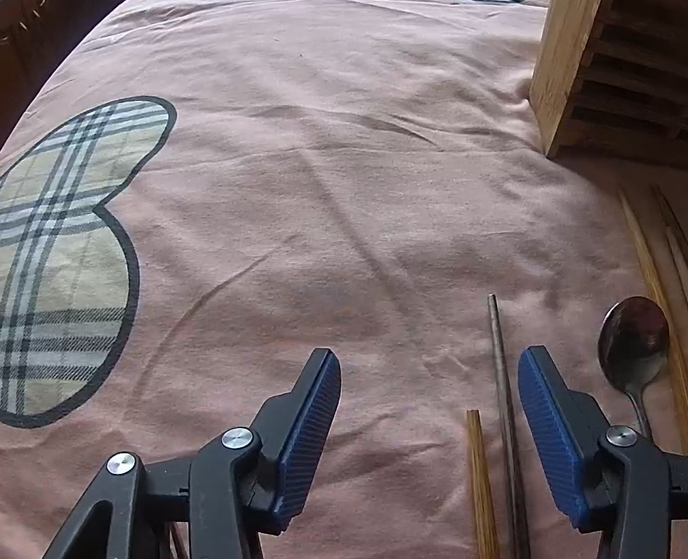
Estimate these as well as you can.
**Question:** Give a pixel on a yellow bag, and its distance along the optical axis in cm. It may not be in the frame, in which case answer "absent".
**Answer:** absent

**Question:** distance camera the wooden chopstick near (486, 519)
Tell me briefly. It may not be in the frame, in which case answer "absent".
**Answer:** Its depth is about 11.6 cm.

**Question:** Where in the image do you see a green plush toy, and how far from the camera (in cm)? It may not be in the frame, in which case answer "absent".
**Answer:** absent

